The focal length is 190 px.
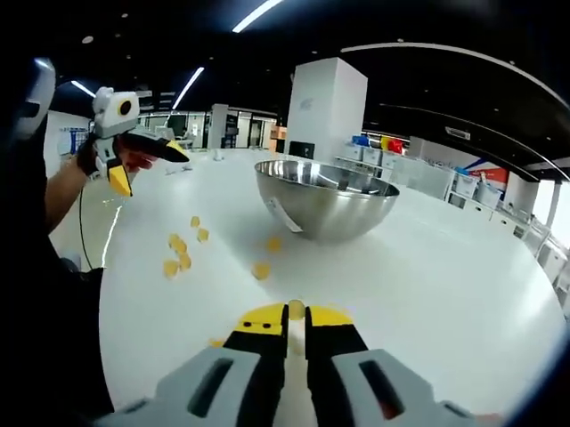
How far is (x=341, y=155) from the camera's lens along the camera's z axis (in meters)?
2.798

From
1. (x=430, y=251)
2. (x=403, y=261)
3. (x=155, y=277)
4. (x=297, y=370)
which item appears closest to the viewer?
(x=297, y=370)

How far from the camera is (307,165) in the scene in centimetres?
33.3

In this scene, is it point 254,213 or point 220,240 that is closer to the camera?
point 220,240

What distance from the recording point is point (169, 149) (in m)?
0.240

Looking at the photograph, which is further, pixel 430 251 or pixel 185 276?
pixel 430 251

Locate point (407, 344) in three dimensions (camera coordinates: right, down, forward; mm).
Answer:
(93, 107, 105)

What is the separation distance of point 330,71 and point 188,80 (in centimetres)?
389.4

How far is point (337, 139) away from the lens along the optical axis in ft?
9.460

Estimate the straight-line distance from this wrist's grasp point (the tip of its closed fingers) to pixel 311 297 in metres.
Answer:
0.037

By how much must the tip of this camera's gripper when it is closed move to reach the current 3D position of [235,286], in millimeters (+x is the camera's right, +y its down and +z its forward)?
(-65, 11, 31)

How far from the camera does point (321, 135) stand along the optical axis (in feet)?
9.229

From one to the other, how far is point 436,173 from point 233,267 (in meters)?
1.361

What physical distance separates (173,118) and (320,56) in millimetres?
5684

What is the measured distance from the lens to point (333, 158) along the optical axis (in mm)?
2953

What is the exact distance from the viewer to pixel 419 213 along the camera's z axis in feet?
1.539

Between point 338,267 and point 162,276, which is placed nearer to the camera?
point 162,276

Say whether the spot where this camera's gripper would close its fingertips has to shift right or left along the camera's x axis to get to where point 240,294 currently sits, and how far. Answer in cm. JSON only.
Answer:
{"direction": "left", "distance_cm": 5.9}

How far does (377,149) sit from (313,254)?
2505mm

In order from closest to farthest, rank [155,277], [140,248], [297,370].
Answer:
[297,370] → [155,277] → [140,248]

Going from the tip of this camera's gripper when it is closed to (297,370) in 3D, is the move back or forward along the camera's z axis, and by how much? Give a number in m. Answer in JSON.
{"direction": "back", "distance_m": 0.037}

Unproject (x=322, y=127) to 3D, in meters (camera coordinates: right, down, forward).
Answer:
(0.466, -1.403, 2.771)

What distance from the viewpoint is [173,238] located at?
8.05 inches

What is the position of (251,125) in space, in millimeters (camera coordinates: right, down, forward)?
(-1397, -2936, 5601)

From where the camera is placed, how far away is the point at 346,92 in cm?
265.6

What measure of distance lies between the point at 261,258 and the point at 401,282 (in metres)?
0.166

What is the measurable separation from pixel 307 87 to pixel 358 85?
976 mm
